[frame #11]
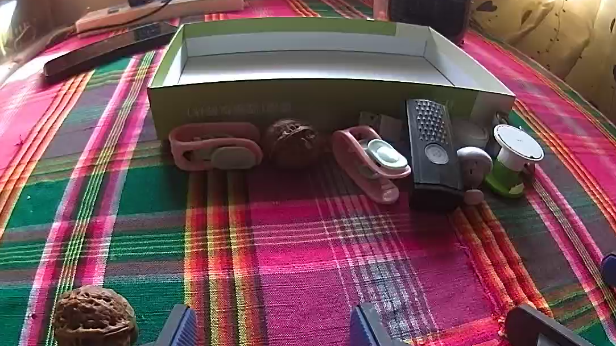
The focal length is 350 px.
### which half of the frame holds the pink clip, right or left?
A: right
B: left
B: left

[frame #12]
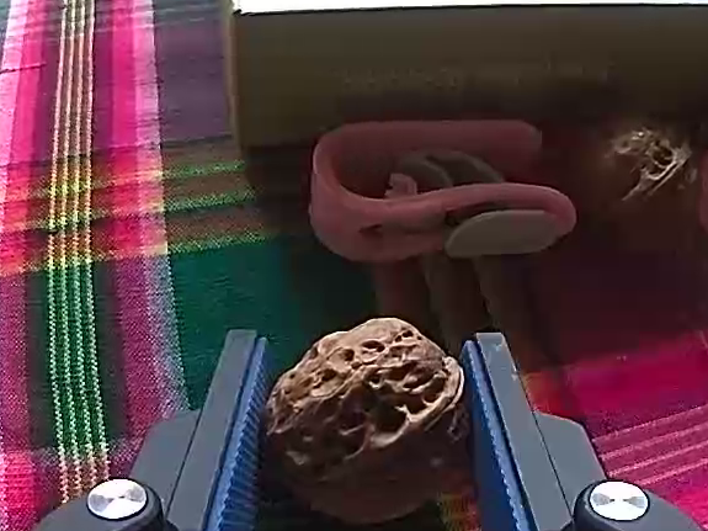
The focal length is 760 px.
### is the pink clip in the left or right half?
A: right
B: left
A: right

